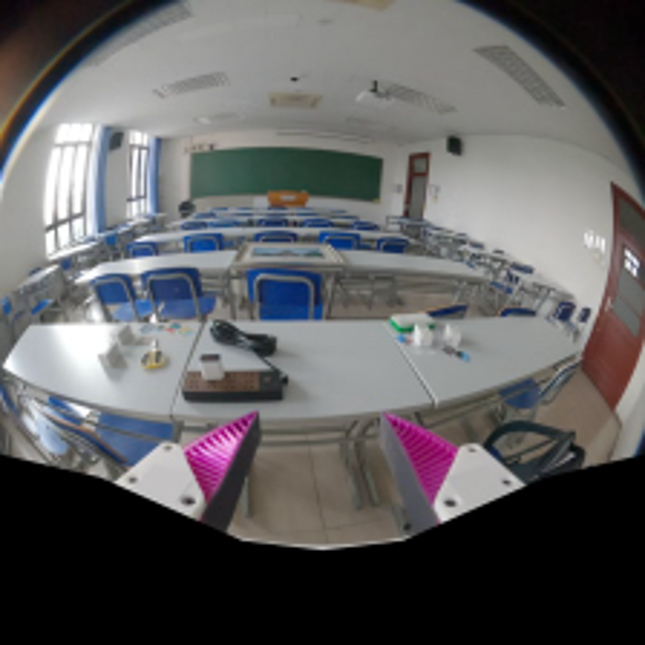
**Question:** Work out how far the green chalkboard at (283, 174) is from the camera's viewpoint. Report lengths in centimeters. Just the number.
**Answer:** 592.2

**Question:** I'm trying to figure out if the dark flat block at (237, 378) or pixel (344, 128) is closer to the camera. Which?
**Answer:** dark flat block at (237, 378)

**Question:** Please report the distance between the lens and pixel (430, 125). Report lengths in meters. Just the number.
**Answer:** 3.532

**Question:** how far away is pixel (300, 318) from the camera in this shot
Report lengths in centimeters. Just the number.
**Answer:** 132.3

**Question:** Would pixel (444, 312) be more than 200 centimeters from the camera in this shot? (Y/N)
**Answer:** N

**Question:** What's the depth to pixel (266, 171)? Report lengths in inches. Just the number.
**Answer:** 227.5

